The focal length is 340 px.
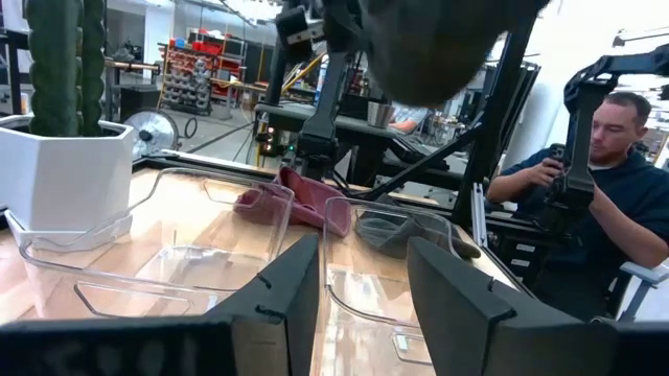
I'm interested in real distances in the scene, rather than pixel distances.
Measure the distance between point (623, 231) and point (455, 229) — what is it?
78.7 centimetres

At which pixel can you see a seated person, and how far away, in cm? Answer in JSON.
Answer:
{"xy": [629, 220], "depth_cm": 111.9}

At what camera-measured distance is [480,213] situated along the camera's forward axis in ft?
2.42

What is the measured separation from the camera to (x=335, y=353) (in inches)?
13.87

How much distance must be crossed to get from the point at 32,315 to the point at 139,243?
18.2 cm

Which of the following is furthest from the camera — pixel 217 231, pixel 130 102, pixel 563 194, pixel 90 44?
pixel 130 102

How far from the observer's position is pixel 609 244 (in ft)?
3.83

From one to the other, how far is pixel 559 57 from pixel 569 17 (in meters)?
0.42

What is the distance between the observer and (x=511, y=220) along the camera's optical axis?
0.82 m

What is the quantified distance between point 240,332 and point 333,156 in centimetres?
72.1

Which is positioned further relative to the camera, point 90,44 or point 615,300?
point 615,300

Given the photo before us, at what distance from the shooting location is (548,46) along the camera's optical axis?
12.388 feet

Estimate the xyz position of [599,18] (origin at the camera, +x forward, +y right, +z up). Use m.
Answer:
(3.467, 2.713, 1.793)

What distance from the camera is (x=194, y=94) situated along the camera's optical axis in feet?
13.13

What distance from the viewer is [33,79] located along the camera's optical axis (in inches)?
14.19

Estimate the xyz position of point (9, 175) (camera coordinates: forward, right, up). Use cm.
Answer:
(38.6, -37.7, 1.8)

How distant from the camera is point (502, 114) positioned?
76.4cm

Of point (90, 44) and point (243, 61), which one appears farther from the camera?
point (243, 61)
